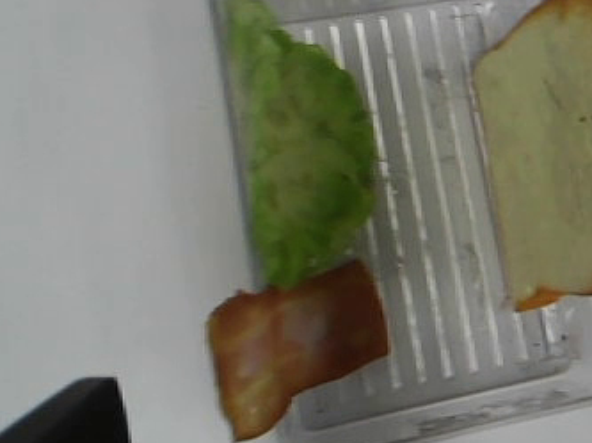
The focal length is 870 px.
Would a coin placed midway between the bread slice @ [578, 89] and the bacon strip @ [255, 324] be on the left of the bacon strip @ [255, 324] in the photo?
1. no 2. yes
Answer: 1. no
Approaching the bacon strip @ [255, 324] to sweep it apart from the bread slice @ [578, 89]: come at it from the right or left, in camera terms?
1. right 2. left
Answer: 1. right
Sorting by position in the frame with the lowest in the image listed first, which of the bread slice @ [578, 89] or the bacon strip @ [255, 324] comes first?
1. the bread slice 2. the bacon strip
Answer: 2. the bacon strip
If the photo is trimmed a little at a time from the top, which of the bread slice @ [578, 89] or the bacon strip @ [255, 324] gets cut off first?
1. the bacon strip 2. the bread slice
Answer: 2. the bread slice
